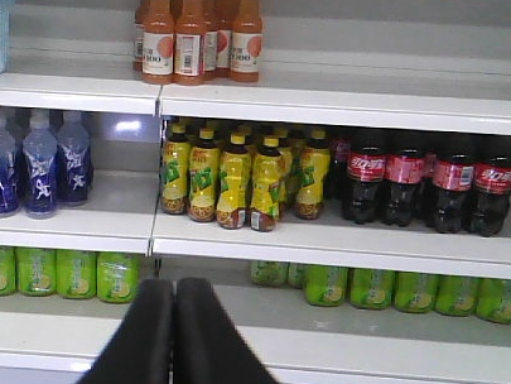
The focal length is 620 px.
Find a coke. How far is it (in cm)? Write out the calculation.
Position in the image: (369, 147)
Edge pixels: (348, 173), (383, 178)
Apparent size = sqrt((383 - 348)^2 + (178 - 173)^2) = 35 px
True size: about 7.4 cm
Depth = focal length * true size / apparent size = 620 * 7.4 / 35 = 131.1 cm
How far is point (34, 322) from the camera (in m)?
1.425
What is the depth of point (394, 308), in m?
1.530
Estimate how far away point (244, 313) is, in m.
1.484
